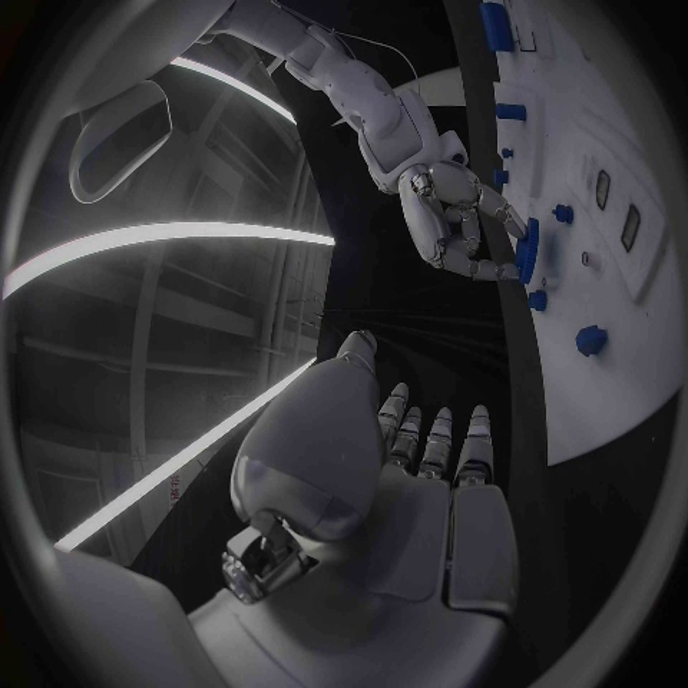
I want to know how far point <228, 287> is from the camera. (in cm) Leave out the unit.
214
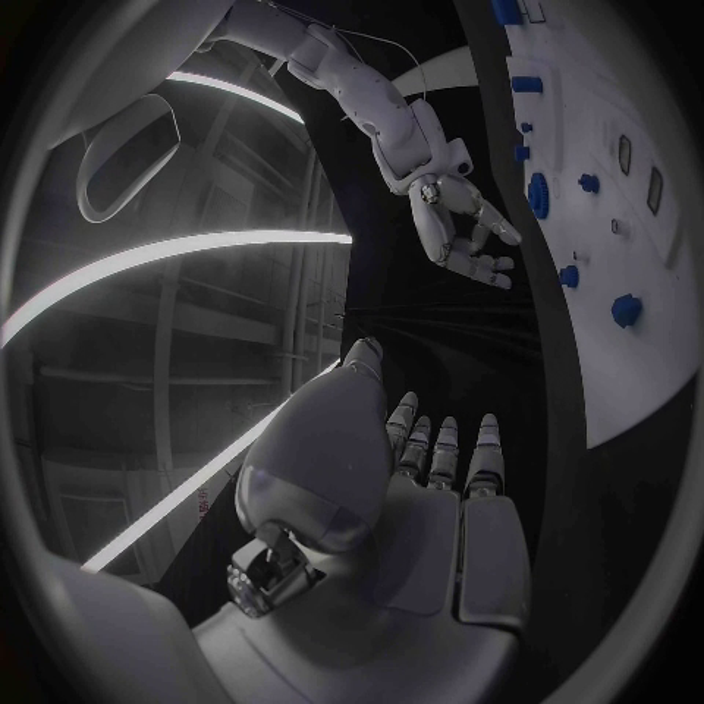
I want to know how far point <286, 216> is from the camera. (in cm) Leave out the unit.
269
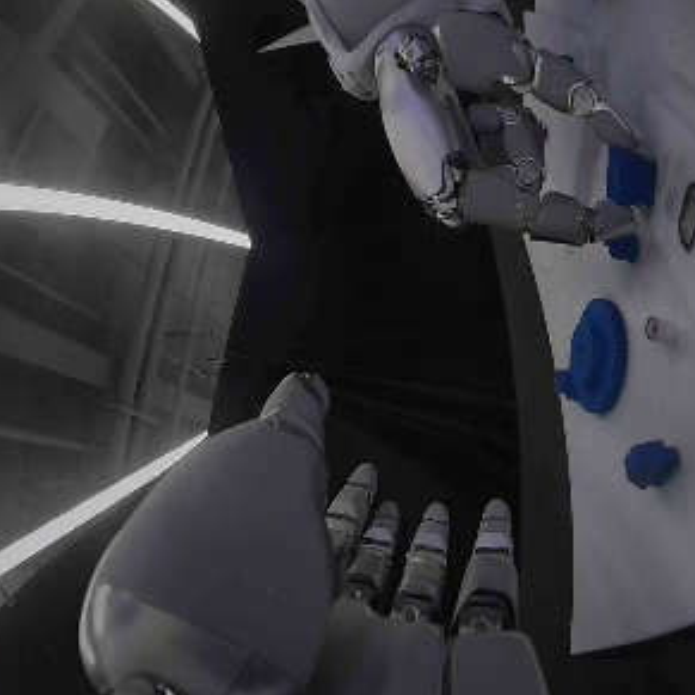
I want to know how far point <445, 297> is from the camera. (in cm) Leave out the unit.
122
